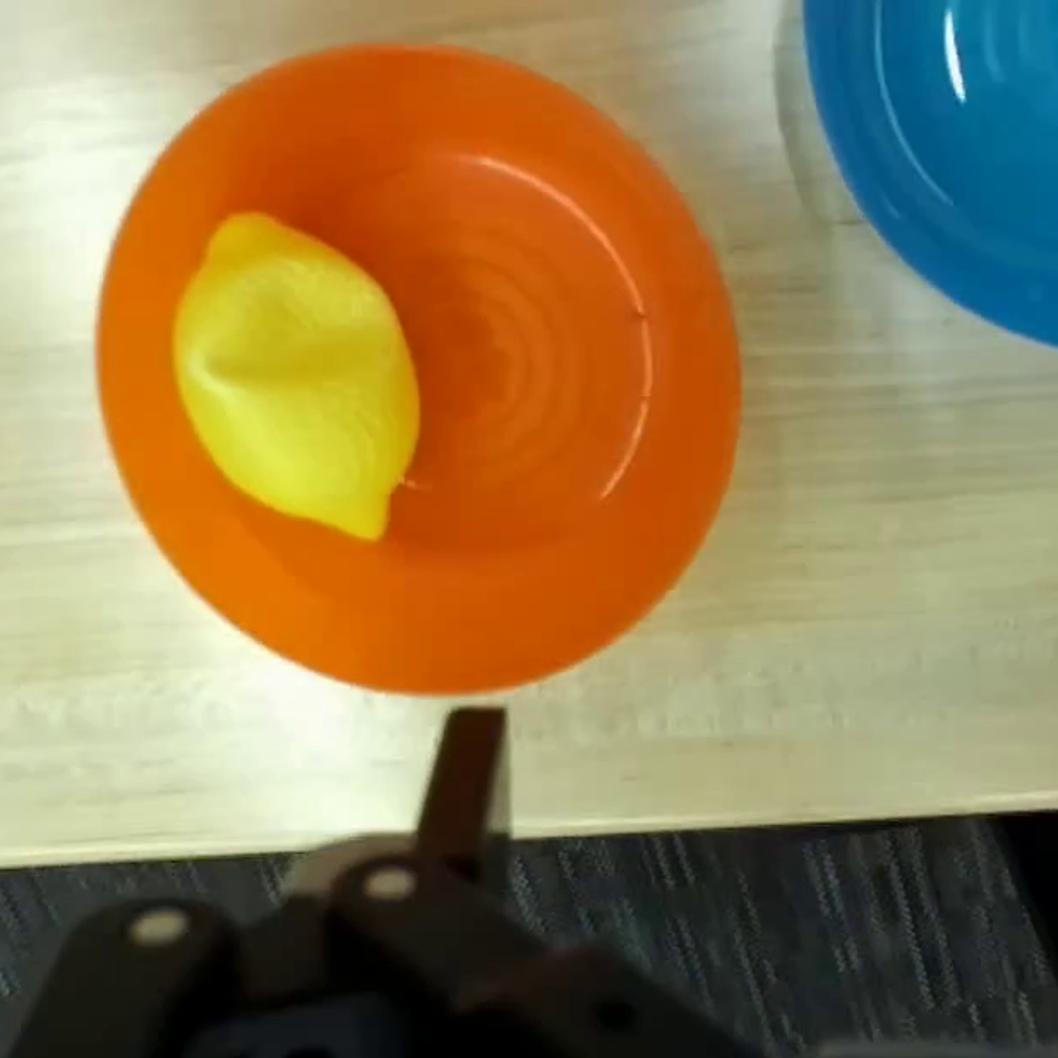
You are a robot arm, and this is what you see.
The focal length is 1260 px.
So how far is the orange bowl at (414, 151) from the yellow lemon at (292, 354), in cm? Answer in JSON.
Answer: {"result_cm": 5.0}
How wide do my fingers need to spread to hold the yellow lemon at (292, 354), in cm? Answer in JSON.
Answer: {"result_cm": 4.7}
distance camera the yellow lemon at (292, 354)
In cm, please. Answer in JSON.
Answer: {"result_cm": 23.4}
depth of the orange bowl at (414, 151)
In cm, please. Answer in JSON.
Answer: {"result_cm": 24.9}
